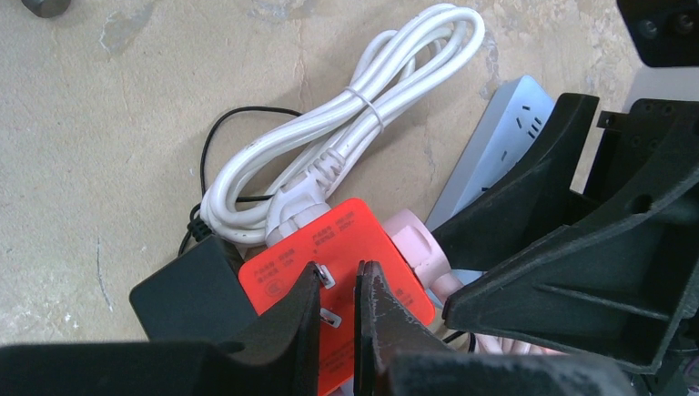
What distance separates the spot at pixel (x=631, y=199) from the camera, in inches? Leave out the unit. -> 5.2
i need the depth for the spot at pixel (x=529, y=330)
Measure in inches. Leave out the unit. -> 5.9
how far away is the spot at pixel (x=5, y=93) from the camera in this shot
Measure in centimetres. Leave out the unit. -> 18.0
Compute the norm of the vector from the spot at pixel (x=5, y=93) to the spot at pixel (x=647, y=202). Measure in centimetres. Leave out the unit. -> 26.6
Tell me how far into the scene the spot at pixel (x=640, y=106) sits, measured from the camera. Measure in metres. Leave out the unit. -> 0.168
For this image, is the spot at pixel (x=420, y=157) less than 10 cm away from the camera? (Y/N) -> N
